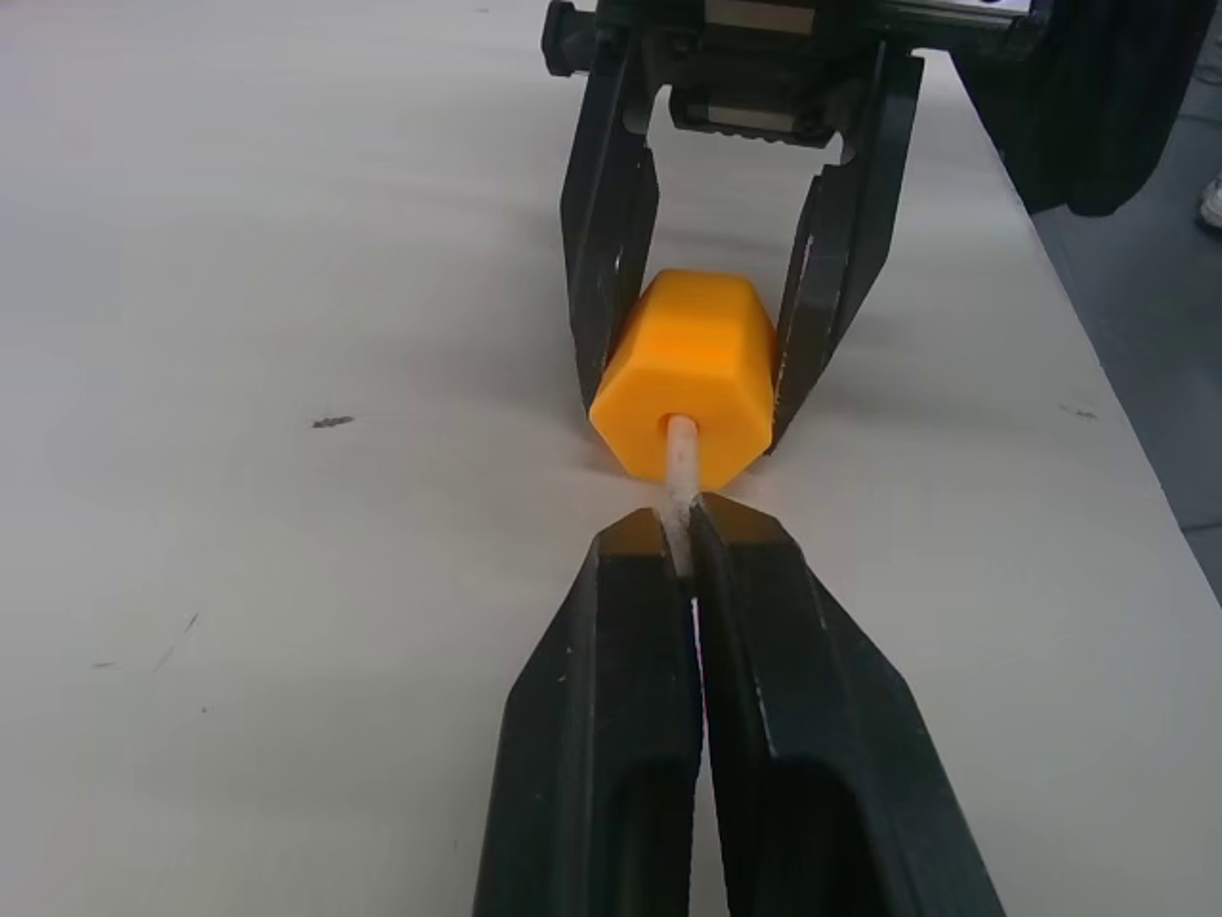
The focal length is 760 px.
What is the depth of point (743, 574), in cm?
7.2
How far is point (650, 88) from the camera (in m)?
0.148
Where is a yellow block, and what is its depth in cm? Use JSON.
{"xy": [688, 373], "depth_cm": 12.3}
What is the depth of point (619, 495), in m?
0.139
